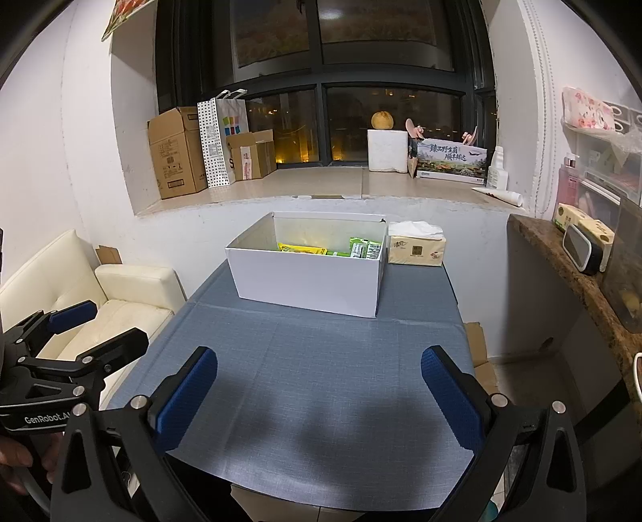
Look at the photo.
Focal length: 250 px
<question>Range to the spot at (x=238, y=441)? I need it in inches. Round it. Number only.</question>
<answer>10</answer>
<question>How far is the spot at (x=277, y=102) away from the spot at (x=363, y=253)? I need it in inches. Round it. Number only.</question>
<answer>38</answer>
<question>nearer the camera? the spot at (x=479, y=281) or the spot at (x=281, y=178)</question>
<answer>spot at (x=479, y=281)</answer>
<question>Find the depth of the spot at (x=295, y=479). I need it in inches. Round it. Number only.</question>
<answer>8</answer>
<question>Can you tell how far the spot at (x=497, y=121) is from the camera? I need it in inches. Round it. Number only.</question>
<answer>24</answer>
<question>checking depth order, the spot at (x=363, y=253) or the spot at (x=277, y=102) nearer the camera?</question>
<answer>spot at (x=363, y=253)</answer>
